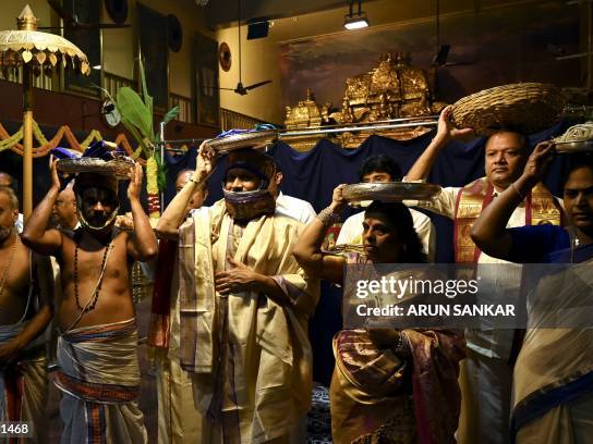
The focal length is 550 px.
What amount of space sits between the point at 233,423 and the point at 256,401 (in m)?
0.19

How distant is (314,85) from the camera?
44.5 ft

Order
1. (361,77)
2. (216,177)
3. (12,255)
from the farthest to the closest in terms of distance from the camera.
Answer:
(361,77), (216,177), (12,255)

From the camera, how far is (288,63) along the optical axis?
45.1 ft

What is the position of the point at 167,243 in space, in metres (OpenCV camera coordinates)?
(-0.68, 0.11, 2.86)

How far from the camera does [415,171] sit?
2861 mm

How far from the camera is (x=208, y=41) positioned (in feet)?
38.2

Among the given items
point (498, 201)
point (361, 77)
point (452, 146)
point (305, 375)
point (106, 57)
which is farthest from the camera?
point (361, 77)

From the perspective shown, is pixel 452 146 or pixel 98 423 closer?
pixel 98 423

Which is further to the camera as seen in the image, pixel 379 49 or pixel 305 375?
pixel 379 49

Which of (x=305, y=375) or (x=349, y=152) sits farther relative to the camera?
(x=349, y=152)

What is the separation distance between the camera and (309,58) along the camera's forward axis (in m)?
13.5

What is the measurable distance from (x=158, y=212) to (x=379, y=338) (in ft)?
6.81

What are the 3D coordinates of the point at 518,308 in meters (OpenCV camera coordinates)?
(0.74, 0.29, 1.86)

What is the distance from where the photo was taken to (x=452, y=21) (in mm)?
12109

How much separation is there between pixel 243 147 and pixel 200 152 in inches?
10.0

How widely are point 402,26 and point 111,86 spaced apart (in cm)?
674

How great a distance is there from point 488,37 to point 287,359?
11251mm

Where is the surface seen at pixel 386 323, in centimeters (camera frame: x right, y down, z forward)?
(32, 37, 199)

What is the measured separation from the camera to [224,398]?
8.16ft

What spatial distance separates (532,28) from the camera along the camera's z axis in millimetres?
11361

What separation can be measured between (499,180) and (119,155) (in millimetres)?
1848

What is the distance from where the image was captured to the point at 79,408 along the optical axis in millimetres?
2641
